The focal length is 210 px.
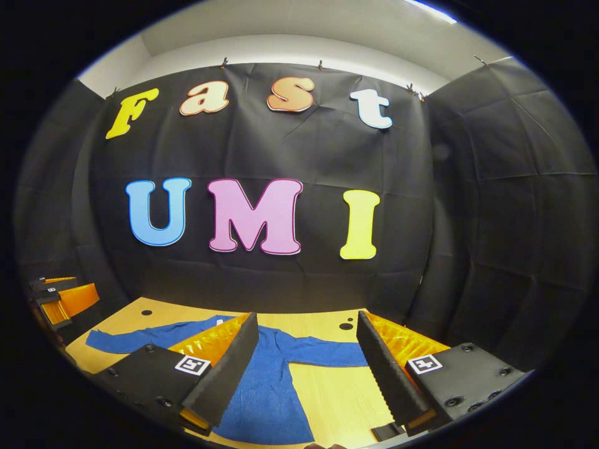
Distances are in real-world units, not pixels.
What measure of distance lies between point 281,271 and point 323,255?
184 mm

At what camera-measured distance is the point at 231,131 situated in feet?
2.35

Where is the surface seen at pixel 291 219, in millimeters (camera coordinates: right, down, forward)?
(-32, -20, 757)

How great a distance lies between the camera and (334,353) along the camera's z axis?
49.2 cm

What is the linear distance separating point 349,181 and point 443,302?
77.7 centimetres

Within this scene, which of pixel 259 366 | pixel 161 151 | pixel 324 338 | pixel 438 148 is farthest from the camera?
pixel 438 148

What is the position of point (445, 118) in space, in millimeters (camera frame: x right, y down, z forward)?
(773, -656, 713)

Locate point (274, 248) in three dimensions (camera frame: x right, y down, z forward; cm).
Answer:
(-9.7, 10.4, 75.4)

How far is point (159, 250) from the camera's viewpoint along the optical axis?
0.71 metres

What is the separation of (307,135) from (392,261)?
2.414 ft

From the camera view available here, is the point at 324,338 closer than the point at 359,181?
Yes

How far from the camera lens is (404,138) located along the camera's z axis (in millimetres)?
816

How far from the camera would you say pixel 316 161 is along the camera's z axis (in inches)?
30.28

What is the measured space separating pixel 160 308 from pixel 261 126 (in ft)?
3.35

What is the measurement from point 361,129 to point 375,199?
0.38 m

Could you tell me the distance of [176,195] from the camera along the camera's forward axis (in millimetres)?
707

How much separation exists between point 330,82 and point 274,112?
0.38 meters

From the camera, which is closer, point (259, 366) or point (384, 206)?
point (259, 366)

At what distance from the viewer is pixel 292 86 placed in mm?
741

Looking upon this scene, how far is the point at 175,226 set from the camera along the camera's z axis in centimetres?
71.3

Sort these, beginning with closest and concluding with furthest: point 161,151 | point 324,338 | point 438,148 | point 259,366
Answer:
point 259,366 → point 324,338 → point 161,151 → point 438,148

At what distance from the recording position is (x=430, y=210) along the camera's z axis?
0.84 meters
